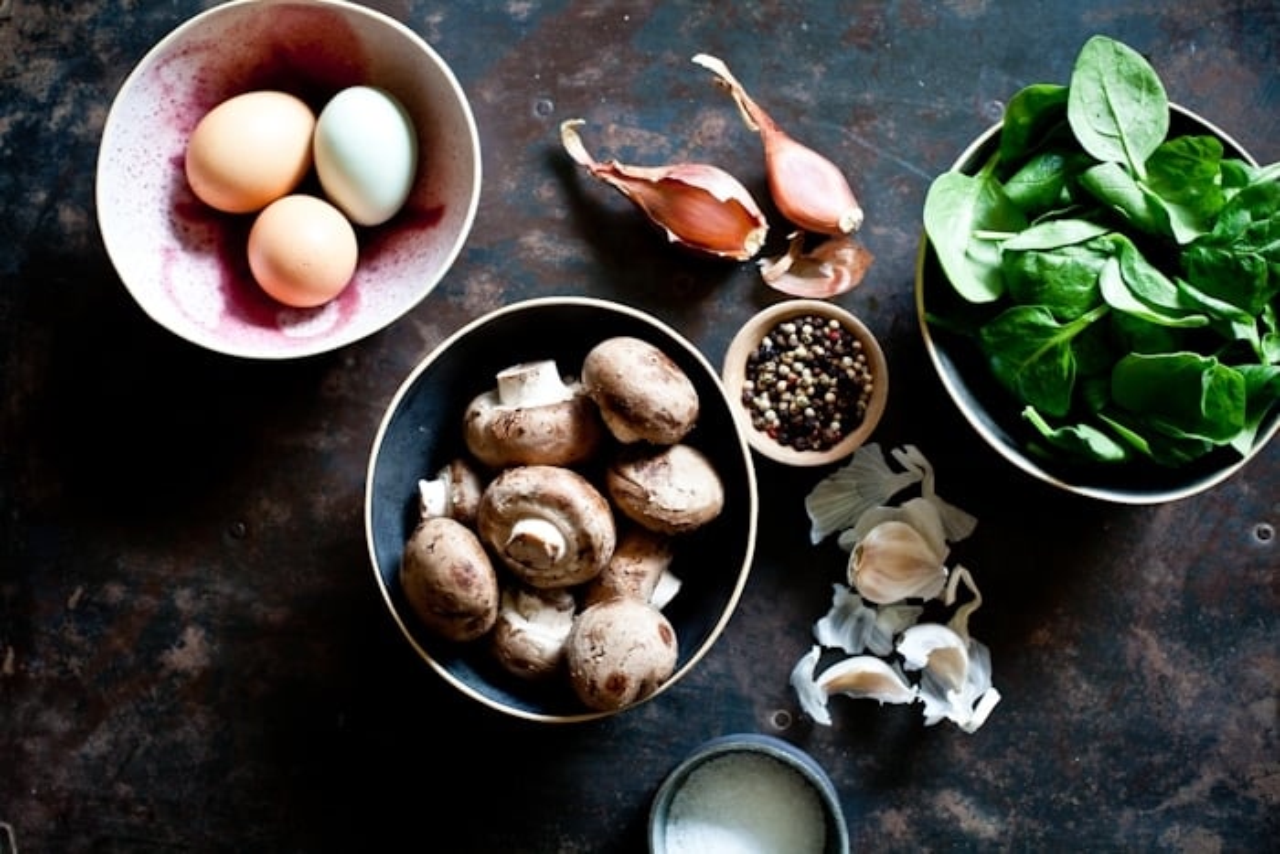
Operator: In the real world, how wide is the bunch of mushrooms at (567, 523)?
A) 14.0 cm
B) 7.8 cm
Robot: A
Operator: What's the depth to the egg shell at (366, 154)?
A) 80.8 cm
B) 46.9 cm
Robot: A
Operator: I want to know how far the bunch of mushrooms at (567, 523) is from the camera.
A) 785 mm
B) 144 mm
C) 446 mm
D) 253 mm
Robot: A
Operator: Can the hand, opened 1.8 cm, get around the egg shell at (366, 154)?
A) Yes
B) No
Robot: B
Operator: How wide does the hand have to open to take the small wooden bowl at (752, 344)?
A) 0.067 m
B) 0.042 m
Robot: A
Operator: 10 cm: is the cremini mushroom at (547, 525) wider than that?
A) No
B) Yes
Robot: A
